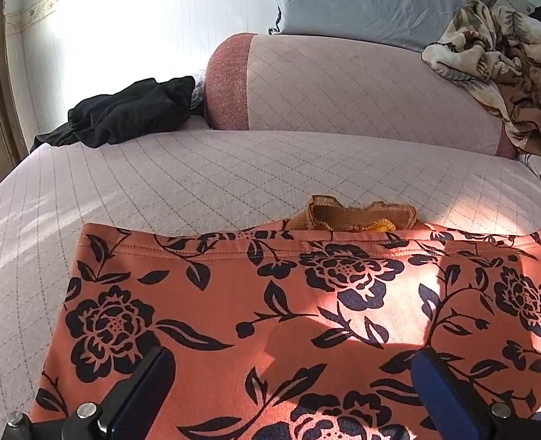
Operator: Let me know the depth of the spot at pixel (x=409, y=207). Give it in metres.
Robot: Around 0.279 metres
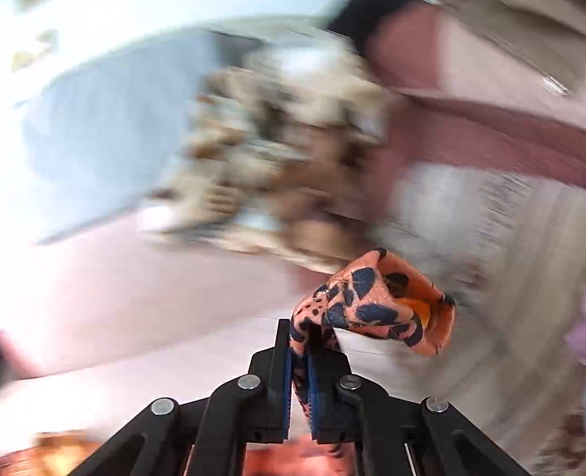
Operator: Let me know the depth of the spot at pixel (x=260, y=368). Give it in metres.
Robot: Around 0.085 metres
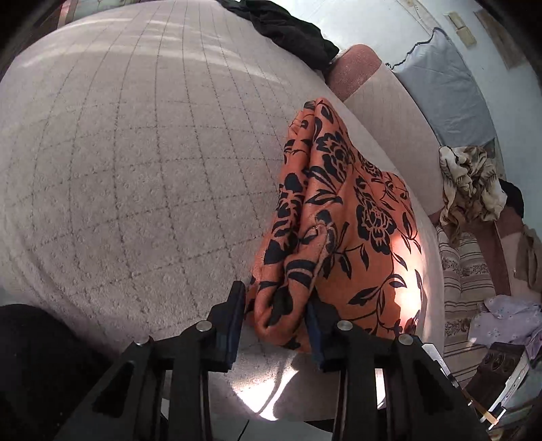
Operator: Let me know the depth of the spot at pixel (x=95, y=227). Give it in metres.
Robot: Around 0.094 metres
